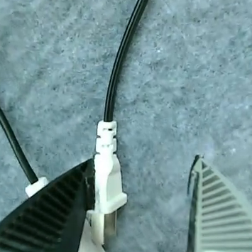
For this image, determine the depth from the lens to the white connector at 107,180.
0.136 metres
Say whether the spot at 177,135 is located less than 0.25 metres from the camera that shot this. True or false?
true
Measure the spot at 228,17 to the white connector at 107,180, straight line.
0.084 metres
